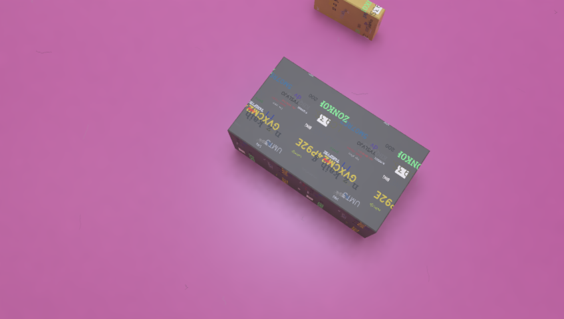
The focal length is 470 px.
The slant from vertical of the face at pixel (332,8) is 0 deg.
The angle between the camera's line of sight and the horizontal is 76 deg.
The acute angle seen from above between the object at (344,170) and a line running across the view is 35 deg.
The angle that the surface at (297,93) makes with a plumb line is 90 deg.
